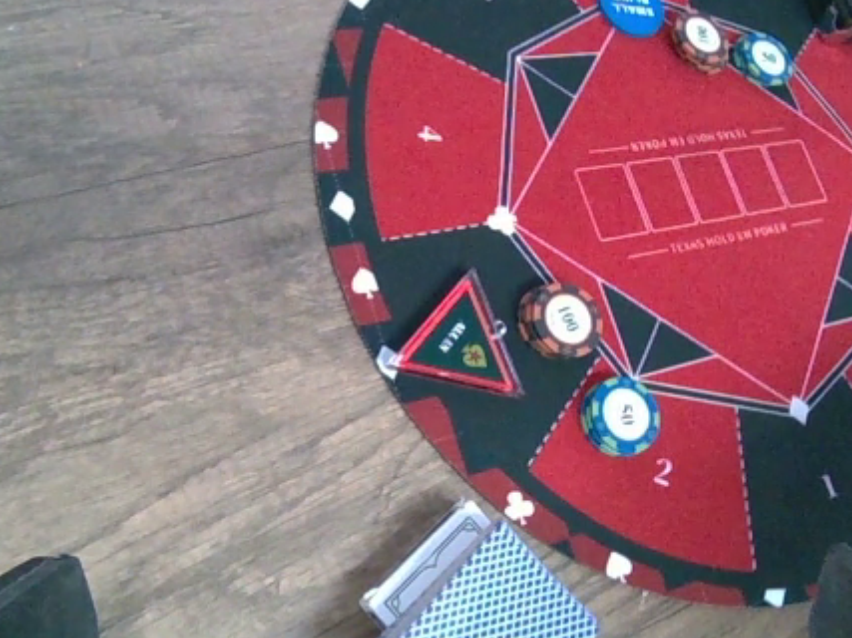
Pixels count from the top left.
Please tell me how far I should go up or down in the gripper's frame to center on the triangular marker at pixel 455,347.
down by 10.7 centimeters
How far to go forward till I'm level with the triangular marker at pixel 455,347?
approximately 27.6 centimeters
